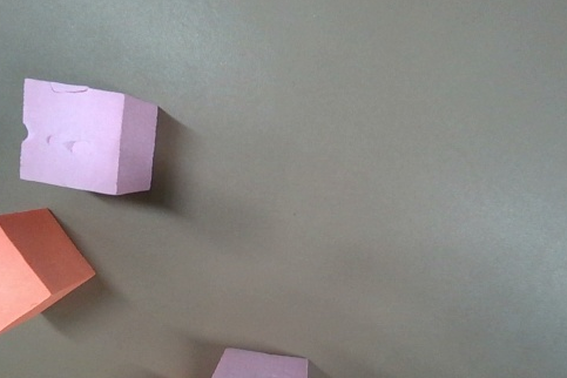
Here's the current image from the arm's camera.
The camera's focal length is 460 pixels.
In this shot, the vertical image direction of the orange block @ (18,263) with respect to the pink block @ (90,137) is down.
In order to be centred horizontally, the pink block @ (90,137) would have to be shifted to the right.
